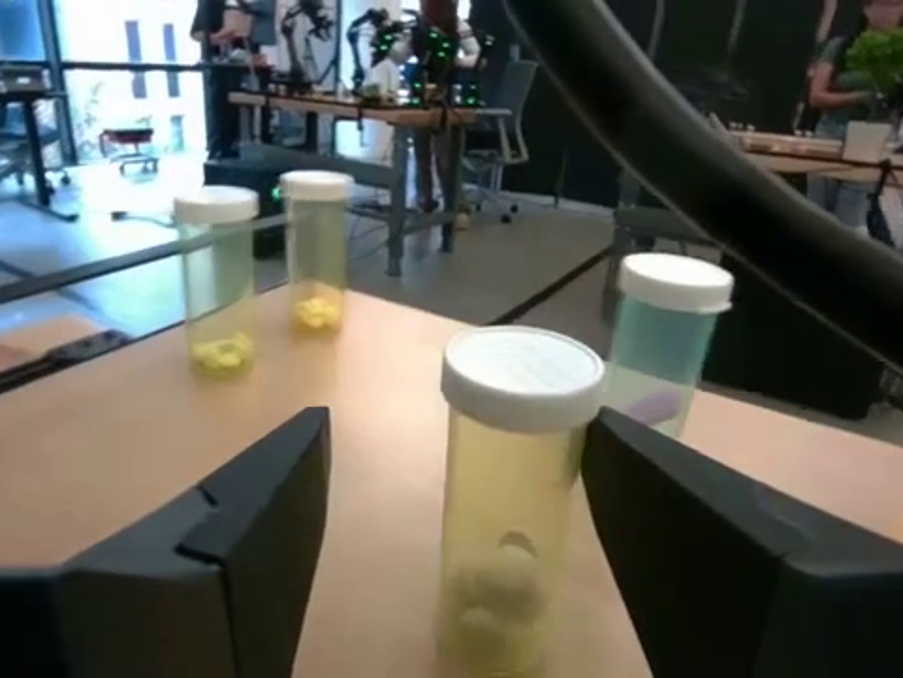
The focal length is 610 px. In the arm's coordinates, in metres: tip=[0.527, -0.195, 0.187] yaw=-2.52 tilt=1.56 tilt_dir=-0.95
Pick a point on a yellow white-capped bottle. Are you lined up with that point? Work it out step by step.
Yellow white-capped bottle: at (514, 494)
Spot straight below the gripper: (471, 437)
Offset right in the image ~ 0.007 m
Offset up in the image ~ -0.009 m
Image right, in the arm's axes = (cos(yaw), sin(yaw)) = (cos(-2.52), sin(-2.52)) = (-0.813, -0.582)
Image up, in the arm's axes = (-sin(yaw), cos(yaw)) = (0.582, -0.813)
Move = offset right * image right + offset up * image up = 0.007 * (-0.813, -0.582) + (-0.009) * (0.582, -0.813) = (-0.011, 0.003) m
Target = tip + move = (0.527, -0.195) + (-0.011, 0.003) = (0.516, -0.192) m
Length of the move = sqrt((-0.011)**2 + 0.003**2) = 0.011 m
Lined up (within 0.02 m)? 0.011 < 0.02, so yes
